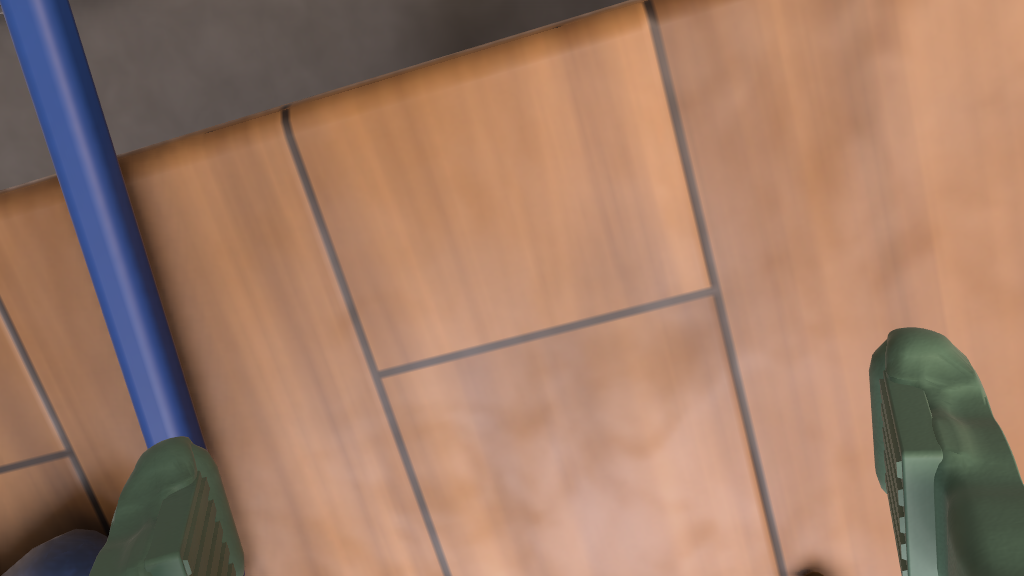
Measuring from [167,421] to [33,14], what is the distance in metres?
0.11

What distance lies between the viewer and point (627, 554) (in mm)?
269

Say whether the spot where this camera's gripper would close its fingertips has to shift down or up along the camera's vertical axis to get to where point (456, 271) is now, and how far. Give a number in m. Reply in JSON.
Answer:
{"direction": "up", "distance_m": 0.038}

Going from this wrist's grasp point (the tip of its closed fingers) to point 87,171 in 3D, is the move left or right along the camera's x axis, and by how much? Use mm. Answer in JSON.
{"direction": "left", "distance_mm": 116}

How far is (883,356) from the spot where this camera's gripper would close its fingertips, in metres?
0.07

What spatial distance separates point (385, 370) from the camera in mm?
255

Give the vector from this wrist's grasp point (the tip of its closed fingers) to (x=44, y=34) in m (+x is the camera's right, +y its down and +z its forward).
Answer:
(-0.122, -0.096, 0.045)

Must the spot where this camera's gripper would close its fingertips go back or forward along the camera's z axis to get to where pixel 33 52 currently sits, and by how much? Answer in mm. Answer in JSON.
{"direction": "forward", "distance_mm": 46}

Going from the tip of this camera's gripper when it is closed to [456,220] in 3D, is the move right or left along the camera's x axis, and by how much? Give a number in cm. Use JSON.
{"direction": "left", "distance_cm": 2.1}

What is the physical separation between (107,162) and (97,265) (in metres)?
0.03

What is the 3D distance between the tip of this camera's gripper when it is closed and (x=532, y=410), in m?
0.08

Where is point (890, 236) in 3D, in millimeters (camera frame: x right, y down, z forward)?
(101, -14, 235)

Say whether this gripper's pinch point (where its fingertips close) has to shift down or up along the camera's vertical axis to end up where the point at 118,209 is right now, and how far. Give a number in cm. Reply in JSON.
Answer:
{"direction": "up", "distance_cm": 5.4}

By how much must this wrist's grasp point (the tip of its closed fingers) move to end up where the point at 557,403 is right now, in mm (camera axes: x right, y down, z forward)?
(7, 0, 82)

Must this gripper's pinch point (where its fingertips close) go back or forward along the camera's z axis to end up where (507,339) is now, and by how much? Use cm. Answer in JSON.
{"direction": "forward", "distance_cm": 7.7}

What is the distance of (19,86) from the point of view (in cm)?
100.8

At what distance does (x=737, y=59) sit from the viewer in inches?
8.79

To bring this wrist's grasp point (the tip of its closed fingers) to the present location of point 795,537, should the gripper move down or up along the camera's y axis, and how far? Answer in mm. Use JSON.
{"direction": "down", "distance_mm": 41}

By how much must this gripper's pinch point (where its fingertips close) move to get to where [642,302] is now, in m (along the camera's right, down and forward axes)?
(0.030, -0.029, 0.071)
